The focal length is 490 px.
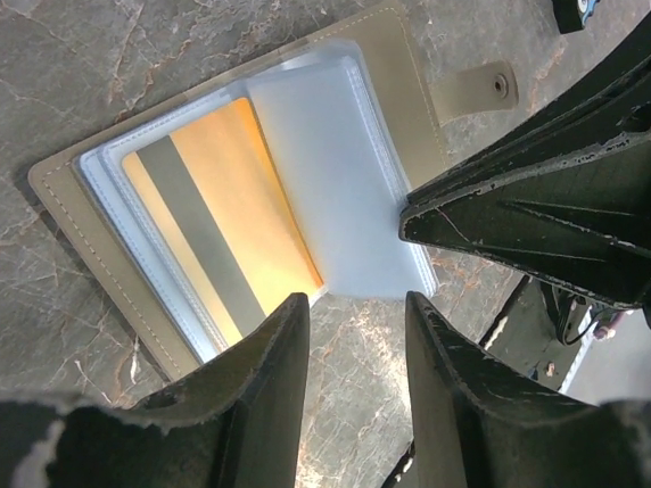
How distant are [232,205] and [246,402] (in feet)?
0.389

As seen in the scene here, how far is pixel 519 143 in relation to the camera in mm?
142

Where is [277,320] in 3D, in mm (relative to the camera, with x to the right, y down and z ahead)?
(-11, 18, 118)

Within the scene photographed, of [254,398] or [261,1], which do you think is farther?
[261,1]

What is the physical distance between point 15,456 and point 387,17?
227 millimetres

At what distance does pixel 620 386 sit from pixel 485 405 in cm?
55.5

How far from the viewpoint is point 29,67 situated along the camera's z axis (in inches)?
5.94

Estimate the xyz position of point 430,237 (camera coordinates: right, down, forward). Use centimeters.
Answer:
(3.6, -0.2, 16.5)

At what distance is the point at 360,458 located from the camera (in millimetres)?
255

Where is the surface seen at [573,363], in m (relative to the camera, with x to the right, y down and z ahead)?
(0.221, 0.107, 0.422)

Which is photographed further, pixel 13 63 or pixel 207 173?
pixel 207 173

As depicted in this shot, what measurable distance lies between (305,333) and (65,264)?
3.29 inches

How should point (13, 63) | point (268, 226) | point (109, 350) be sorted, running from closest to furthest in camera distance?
point (13, 63) → point (109, 350) → point (268, 226)

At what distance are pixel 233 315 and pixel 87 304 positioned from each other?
49 mm

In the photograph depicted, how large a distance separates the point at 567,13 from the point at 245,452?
1.330ft

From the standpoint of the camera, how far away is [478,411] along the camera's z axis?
0.062 metres

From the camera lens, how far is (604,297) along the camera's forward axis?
0.152m

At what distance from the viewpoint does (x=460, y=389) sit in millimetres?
76

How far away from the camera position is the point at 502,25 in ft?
1.041

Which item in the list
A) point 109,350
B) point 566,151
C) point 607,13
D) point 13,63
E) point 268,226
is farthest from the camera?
point 607,13

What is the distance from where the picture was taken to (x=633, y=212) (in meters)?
0.141

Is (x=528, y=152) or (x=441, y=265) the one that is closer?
(x=528, y=152)

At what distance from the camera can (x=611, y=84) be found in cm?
12.7
